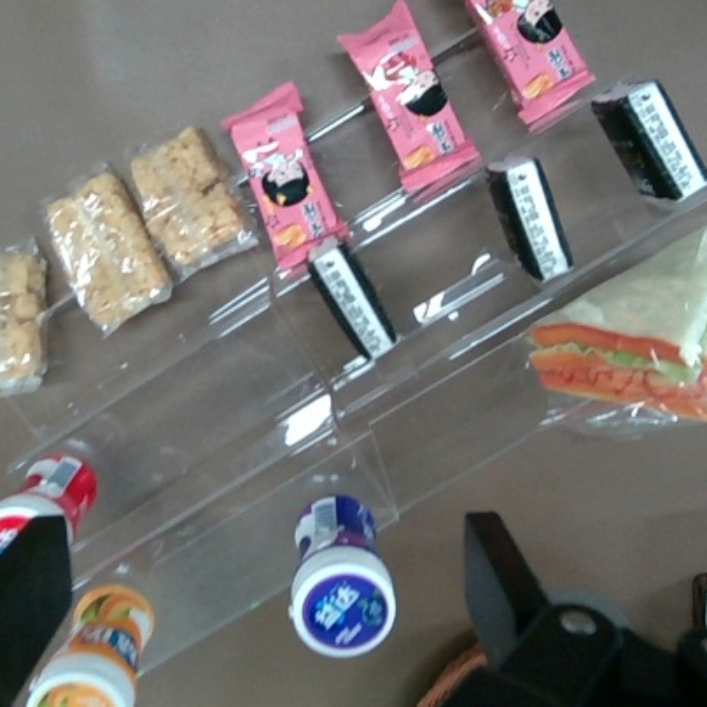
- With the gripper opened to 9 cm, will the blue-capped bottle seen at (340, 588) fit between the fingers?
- Yes.
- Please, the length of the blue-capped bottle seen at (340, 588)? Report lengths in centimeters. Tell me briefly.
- 9.4 cm.
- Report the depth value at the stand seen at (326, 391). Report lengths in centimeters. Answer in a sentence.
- I'd say 57.1 cm.
